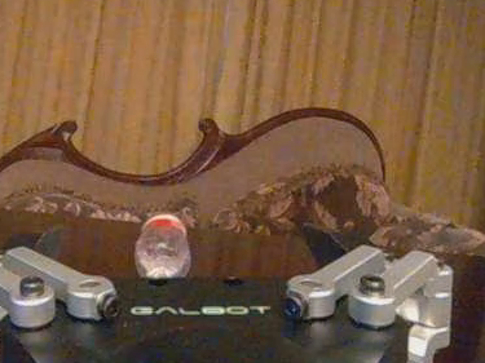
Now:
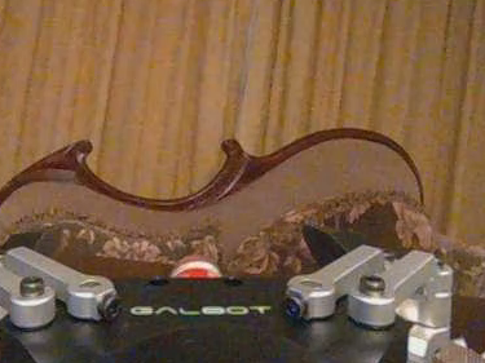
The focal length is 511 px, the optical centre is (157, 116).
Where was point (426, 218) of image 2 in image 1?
[384, 189]
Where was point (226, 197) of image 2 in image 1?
[203, 172]
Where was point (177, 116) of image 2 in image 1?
[158, 97]
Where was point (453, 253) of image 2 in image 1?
[407, 221]
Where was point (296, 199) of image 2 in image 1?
[267, 174]
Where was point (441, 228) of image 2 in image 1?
[404, 200]
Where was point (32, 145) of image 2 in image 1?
[20, 125]
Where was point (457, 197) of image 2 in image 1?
[420, 171]
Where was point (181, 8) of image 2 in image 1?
out of view
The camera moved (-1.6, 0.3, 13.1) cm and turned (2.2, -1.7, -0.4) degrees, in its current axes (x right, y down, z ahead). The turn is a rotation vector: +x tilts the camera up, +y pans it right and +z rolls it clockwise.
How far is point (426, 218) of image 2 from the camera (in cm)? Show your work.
In image 1: (384, 189)
Lens distortion: small
Corrected for the turn = (384, 189) rotated by (-2.2, 1.7, 0.4) degrees = (403, 212)
Shift in x = 403 − 426 = -23 px
Pixels from centre = 403 − 157 = 246 px
Depth = (focal length × move right − pixels from centre × move ahead) ÷ shift = (511 × (-1.6) − 246 × 13.1) ÷ (-23) = (-817.6 − 3222.6) ÷ (-23) = -4040.2 ÷ (-23) = 175.7 cm
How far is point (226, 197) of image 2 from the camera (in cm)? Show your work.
In image 1: (203, 172)
Lens distortion: small
Corrected for the turn = (203, 172) rotated by (-2.2, 1.7, 0.4) degrees = (218, 193)
Shift in x = 218 − 226 = -8 px, too small to triangulate
Depth ≈ 194.5 cm
